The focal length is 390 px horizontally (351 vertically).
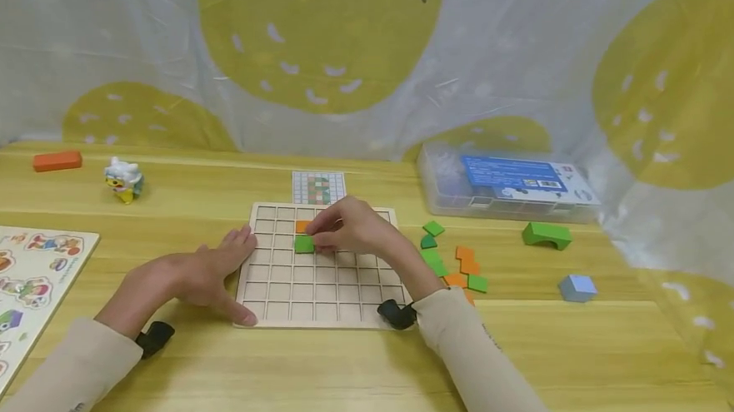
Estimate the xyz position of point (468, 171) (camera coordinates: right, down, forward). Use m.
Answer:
(0.170, -0.065, 0.678)

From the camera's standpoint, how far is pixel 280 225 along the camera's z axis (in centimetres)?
57.9

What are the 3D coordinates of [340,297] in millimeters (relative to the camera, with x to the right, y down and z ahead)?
(-35, 131, 508)

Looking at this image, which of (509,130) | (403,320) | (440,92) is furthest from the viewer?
(509,130)

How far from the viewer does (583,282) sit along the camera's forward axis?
564 mm

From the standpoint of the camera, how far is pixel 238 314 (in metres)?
0.453

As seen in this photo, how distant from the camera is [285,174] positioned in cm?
67.2

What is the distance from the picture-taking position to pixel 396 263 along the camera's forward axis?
440mm

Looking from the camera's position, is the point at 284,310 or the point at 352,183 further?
the point at 352,183

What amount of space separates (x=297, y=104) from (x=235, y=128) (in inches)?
4.72

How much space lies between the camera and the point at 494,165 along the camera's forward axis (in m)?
0.707

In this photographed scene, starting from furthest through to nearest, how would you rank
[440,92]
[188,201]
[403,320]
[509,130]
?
1. [509,130]
2. [440,92]
3. [188,201]
4. [403,320]

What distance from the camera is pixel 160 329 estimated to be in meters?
0.417

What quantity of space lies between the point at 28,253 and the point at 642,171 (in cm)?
88.7

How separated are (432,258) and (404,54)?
0.337 m

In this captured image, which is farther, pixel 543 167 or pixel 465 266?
pixel 543 167

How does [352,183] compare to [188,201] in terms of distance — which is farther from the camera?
[352,183]

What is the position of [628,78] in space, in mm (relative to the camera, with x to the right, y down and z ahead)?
(408, -223, 645)

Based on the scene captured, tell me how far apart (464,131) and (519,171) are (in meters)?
0.122

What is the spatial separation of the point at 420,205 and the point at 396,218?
5.8cm

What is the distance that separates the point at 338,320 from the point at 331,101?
0.371m

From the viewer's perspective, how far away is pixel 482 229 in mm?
644

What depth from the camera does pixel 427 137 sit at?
0.710m
